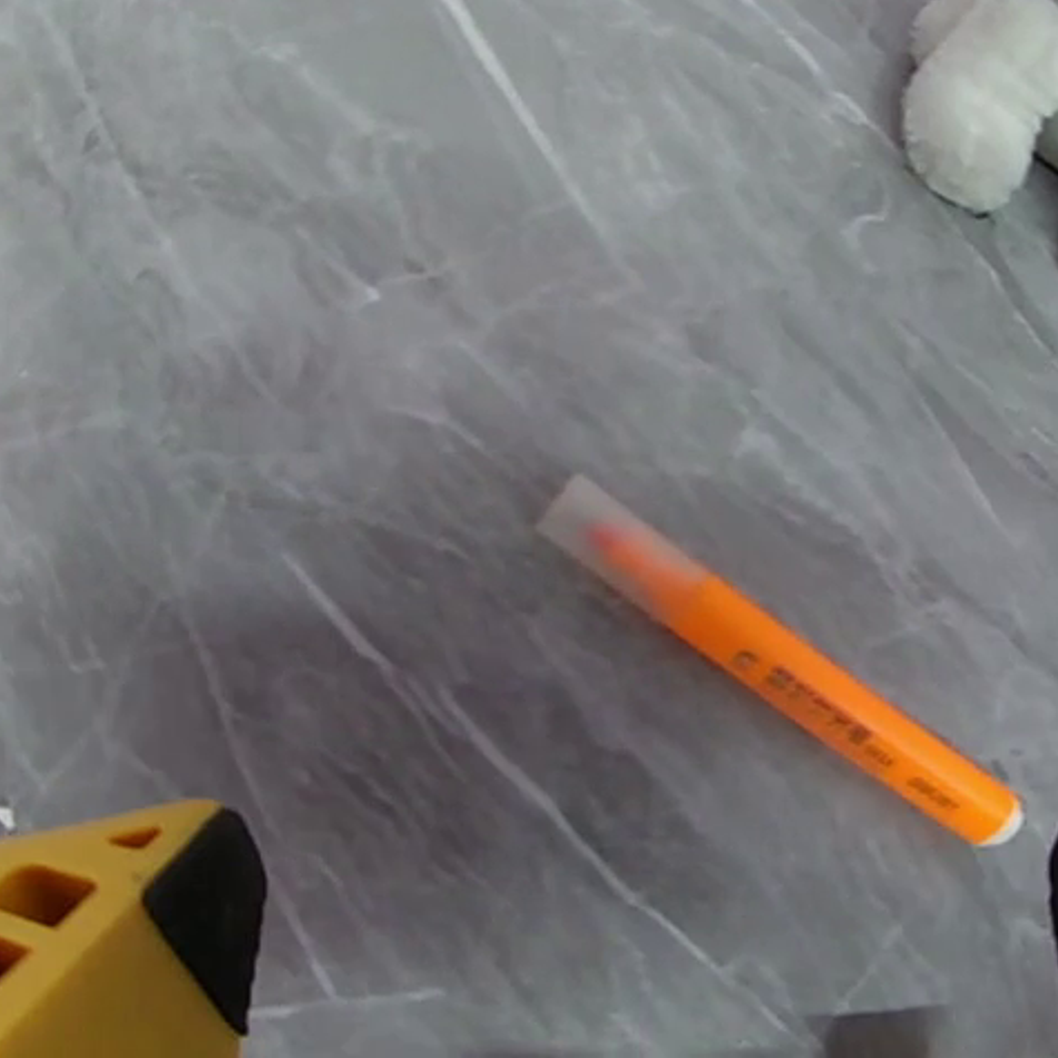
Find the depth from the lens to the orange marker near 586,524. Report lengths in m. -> 0.192 metres
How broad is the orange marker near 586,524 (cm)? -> 1.5 centimetres
